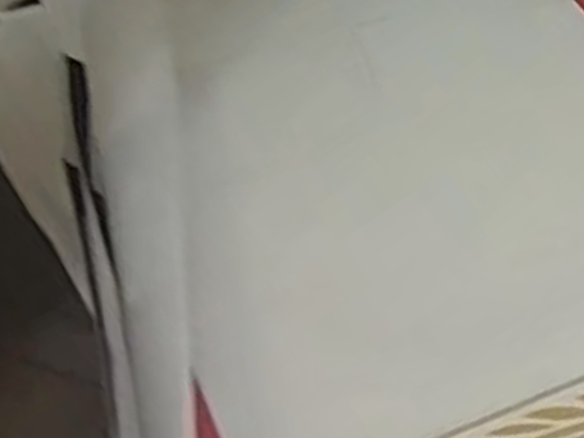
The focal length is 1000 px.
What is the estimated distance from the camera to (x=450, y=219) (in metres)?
0.802

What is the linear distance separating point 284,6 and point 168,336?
0.418 m

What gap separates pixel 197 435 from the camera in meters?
0.595

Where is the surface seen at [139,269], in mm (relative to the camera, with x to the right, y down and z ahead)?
(-97, 32, 705)

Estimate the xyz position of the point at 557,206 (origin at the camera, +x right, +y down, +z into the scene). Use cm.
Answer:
(21.7, -0.9, 80.4)

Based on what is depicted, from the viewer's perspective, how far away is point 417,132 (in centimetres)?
84.5

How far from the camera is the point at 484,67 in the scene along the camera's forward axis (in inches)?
35.24

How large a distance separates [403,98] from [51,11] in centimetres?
37.8

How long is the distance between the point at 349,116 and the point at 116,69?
0.193m

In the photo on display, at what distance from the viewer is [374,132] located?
33.46 inches

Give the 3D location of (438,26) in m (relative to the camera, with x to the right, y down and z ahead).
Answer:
(0.137, -0.181, 0.927)

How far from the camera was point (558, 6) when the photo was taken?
3.104 ft

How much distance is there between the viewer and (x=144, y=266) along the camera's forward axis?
704mm

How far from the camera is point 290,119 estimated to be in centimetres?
85.8

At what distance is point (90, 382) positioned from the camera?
783 mm
